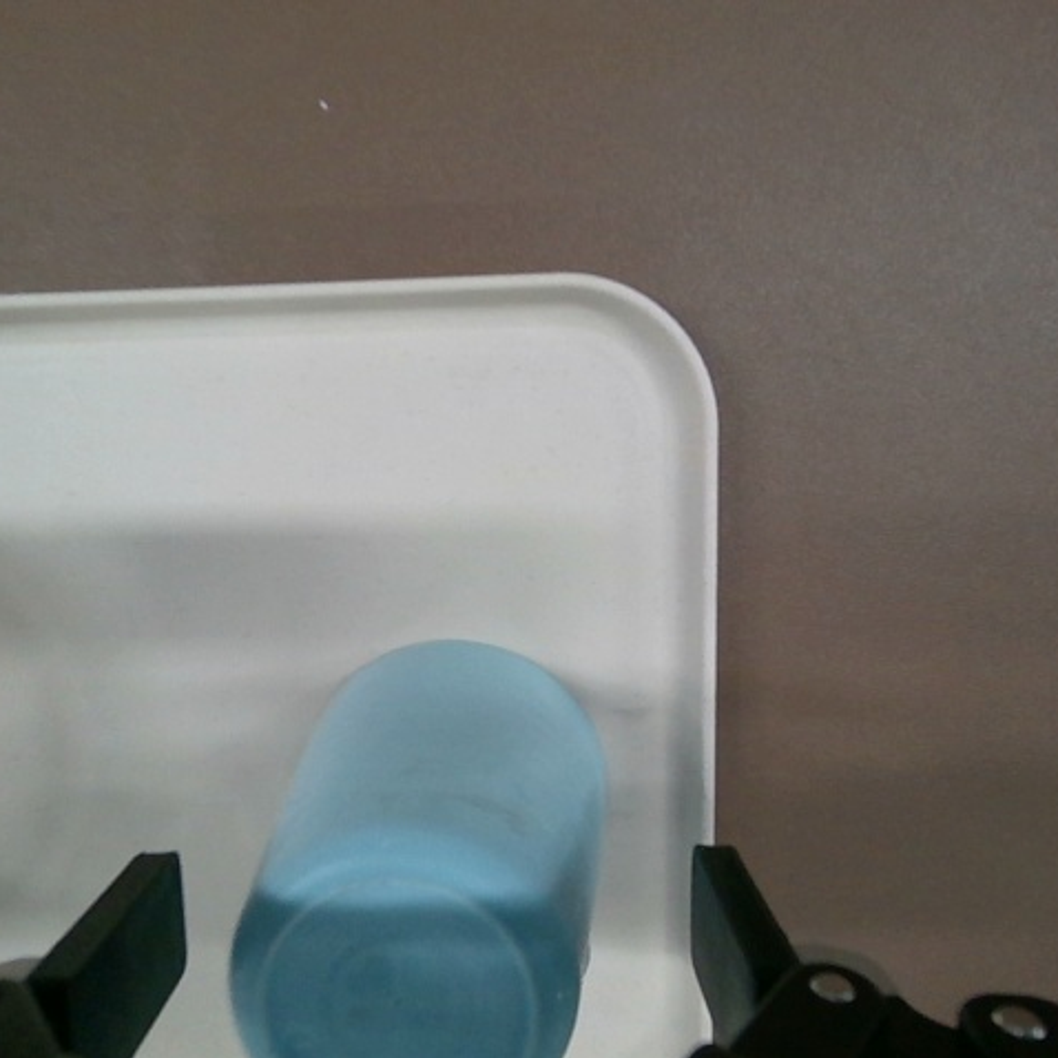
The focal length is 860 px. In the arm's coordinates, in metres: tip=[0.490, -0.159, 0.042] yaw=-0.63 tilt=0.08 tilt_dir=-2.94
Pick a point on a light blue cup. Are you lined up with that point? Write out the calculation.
Light blue cup: at (412, 930)
Going straight down, the gripper lands at: (442, 865)
Gap right in the image: about 0.002 m
Gap up in the image: about 0.015 m, ignoring height (the point only appears below the landing spot because of the viewpoint)
Image right, in the arm's axes = (cos(yaw), sin(yaw)) = (cos(-0.63), sin(-0.63)) = (0.808, -0.589)
Image up, in the arm's axes = (-sin(yaw), cos(yaw)) = (0.589, 0.808)
Move = gap right * image right + gap up * image up = 0.002 * (0.808, -0.589) + 0.015 * (0.589, 0.808) = (0.010, 0.011) m
Goal = tip + move = (0.490, -0.159) + (0.010, 0.011) = (0.500, -0.148) m
Distance to move = sqrt(0.010^2 + 0.011^2) = 0.015 m
Lined up (within 0.02 m)? 0.015 < 0.02, so yes
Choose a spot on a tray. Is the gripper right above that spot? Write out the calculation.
Tray: at (175, 507)
Going straight down, the gripper lands at: (442, 865)
Gap right in the image: about -0.068 m
Gap up in the image: about 0.064 m
Image right, in the arm's axes = (cos(yaw), sin(yaw)) = (cos(-0.63), sin(-0.63)) = (0.808, -0.589)
Image up, in the arm's axes = (-sin(yaw), cos(yaw)) = (0.589, 0.808)
Move = gap right * image right + gap up * image up = -0.068 * (0.808, -0.589) + 0.064 * (0.589, 0.808) = (-0.017, 0.092) m
Goal = tip + move = (0.490, -0.159) + (-0.017, 0.092) = (0.473, -0.067) m
Distance to move = sqrt((-0.017)^2 + 0.092^2) = 0.094 m
Lined up (within 0.02 m)? 0.094 >= 0.02, so no
